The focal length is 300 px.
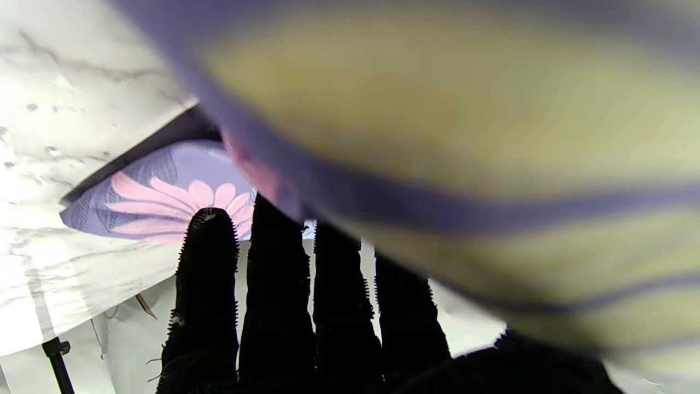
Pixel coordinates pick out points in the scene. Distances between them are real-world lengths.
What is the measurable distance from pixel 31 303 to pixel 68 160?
0.890 feet

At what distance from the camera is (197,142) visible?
14.5cm

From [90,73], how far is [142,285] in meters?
0.446

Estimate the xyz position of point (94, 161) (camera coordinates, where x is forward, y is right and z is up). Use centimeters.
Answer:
(14.8, -12.4, 2.0)

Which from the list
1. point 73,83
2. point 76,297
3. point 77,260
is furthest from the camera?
point 76,297

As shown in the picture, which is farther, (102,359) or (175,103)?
(102,359)

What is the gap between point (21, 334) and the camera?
37.9cm

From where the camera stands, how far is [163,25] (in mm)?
95

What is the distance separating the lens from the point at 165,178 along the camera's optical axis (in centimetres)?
15.3

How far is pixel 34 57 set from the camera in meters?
0.091

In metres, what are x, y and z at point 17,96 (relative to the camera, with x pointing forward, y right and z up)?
(0.100, -0.111, 0.036)

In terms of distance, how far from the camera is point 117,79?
0.366ft

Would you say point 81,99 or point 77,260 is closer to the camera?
point 81,99

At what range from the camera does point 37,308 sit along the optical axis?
318 millimetres

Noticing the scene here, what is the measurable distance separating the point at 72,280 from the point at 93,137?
246 millimetres

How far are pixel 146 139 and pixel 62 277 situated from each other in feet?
0.735

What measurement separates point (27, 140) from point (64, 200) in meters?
0.061

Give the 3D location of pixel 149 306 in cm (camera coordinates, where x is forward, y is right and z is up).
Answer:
(58.1, -37.8, -20.6)

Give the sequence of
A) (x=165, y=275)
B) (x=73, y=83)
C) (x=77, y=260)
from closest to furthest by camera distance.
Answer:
(x=73, y=83)
(x=77, y=260)
(x=165, y=275)

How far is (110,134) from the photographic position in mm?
137

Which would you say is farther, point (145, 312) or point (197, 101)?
point (145, 312)

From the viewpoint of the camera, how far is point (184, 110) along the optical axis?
142 mm

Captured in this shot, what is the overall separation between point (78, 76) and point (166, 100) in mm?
32
